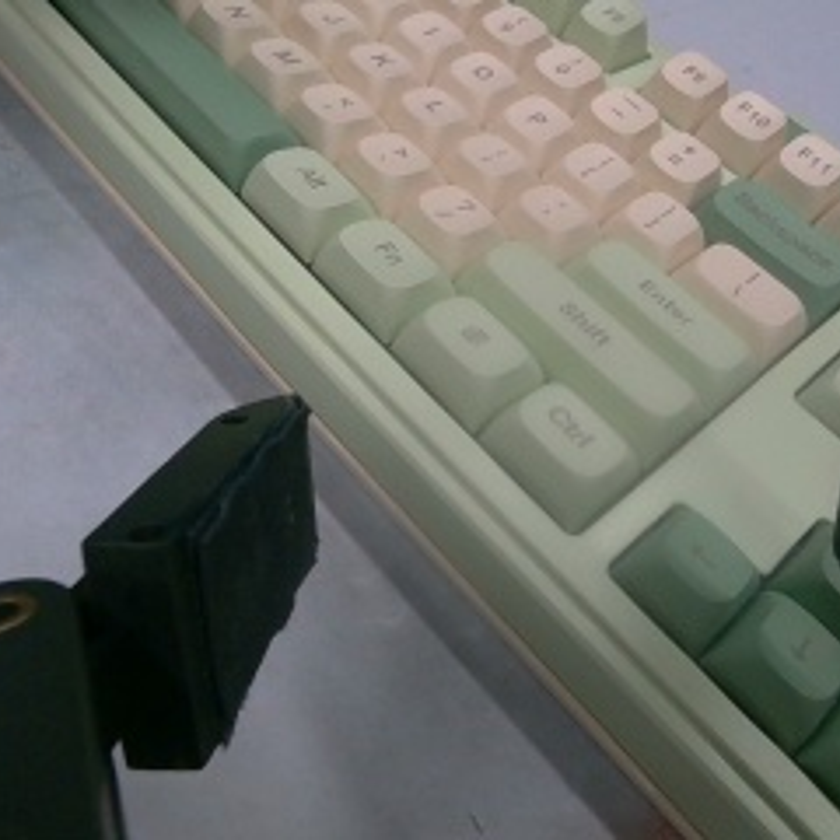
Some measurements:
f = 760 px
### How about the Ctrl key seen at (551, 442), does it exceed 0.9 cm across?
Options: Yes | No
Yes

